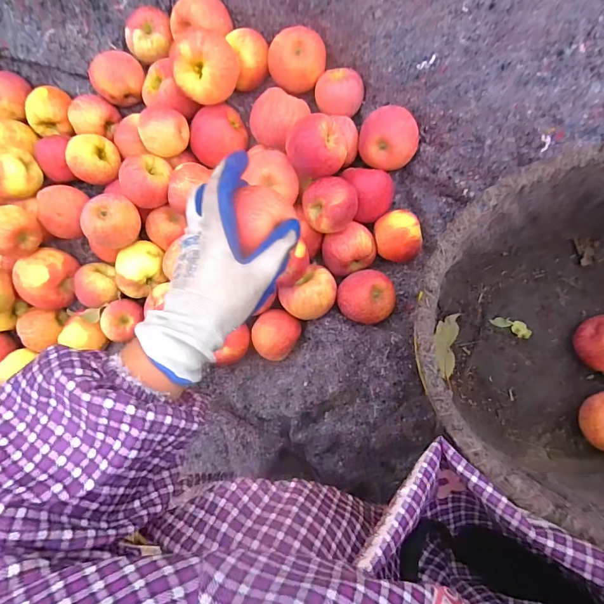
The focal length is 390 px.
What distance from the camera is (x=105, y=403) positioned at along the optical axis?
226 millimetres

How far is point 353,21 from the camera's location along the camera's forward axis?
19.57 inches

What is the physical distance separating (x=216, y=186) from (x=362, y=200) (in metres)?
0.268

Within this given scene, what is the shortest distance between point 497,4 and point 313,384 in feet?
1.676

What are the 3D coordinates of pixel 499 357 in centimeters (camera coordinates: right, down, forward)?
(27.0, 7.6, 52.7)

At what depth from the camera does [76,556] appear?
228mm

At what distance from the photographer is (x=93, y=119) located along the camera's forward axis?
0.560m

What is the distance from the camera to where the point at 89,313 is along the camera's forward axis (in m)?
0.563

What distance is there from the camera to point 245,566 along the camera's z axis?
0.194 meters

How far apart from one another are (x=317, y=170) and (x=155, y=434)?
1.153 ft

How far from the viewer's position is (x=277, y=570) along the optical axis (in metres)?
0.197

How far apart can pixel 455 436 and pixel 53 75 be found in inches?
29.28

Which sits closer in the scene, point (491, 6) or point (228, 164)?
point (228, 164)

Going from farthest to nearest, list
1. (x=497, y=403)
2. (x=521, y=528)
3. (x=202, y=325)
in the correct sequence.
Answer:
(x=497, y=403), (x=521, y=528), (x=202, y=325)

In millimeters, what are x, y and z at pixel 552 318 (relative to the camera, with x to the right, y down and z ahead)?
(340, 22, 522)

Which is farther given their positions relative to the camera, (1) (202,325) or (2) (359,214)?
(2) (359,214)

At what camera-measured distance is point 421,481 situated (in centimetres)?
31.5

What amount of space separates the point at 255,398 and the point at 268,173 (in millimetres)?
313

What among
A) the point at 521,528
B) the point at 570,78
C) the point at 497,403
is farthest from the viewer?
the point at 497,403

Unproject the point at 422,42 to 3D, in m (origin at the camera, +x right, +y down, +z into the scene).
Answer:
(0.147, -0.317, 0.471)

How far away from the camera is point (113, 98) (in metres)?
0.561

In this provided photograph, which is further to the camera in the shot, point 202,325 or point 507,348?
point 507,348

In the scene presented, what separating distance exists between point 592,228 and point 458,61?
10.51 inches
